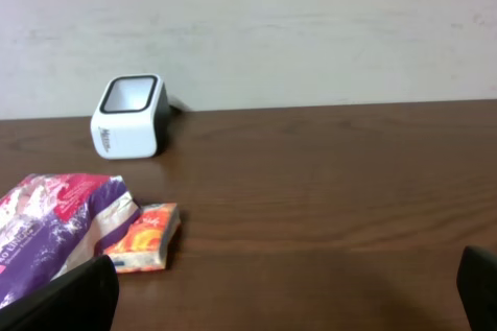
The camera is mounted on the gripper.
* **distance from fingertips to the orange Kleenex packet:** 23.4 cm
